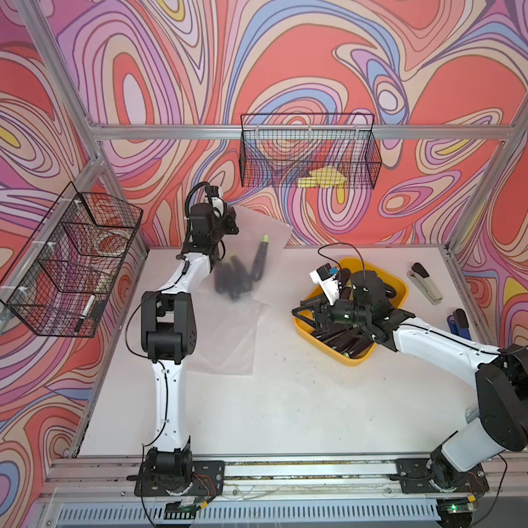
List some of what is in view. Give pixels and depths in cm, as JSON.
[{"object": "aluminium base rail", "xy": [67, 481], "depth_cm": 75.8}, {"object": "grey black stapler", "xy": [417, 275], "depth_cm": 110.4}]
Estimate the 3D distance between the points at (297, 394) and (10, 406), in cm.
64.0
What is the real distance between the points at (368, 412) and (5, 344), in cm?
84.1
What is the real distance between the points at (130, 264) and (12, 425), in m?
0.619
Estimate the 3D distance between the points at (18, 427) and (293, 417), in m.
0.608
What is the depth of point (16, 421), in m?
0.672
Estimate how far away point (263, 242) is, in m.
1.097
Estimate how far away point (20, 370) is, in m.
0.690
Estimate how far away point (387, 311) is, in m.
0.697
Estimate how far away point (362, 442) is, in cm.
80.4
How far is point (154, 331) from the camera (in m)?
0.618
